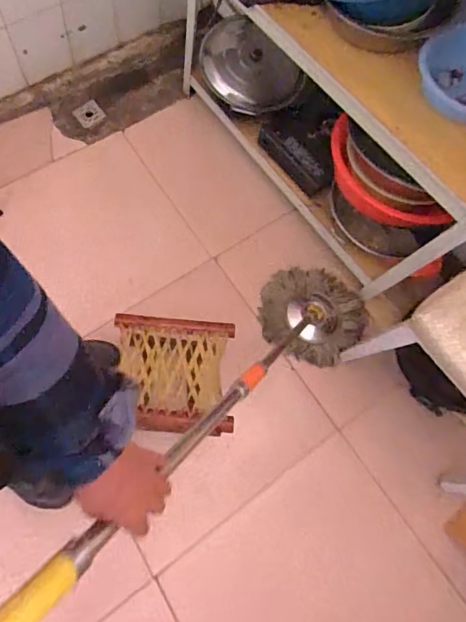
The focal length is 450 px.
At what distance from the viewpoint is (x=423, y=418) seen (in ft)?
4.390

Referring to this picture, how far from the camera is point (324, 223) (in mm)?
1344

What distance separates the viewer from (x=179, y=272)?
4.632 feet

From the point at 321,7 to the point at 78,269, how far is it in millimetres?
998

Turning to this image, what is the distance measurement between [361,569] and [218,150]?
1.241 meters

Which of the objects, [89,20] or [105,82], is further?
[105,82]

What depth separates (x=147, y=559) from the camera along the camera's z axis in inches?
48.33

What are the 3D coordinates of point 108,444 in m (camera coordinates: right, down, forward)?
(-0.113, 0.113, 0.417)

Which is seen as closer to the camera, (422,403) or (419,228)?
(419,228)

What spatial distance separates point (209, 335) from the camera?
1110 millimetres

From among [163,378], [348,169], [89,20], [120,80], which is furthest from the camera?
[120,80]

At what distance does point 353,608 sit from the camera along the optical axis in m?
1.338

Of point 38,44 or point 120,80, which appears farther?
point 120,80

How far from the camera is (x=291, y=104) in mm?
1298

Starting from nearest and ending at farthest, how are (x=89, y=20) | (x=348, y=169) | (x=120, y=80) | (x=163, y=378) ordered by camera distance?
(x=163, y=378) → (x=348, y=169) → (x=89, y=20) → (x=120, y=80)

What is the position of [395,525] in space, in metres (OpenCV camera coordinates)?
(0.400, 0.525, 1.373)

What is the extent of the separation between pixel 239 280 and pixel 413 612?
0.889 metres

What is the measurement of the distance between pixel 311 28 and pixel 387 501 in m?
1.233

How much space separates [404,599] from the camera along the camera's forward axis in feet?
4.354

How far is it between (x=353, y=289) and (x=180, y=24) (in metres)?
1.126

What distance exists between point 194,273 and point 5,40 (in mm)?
993

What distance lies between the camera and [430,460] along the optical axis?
1.365 metres

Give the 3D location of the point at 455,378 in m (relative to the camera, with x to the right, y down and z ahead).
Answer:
(0.422, 0.113, 0.995)
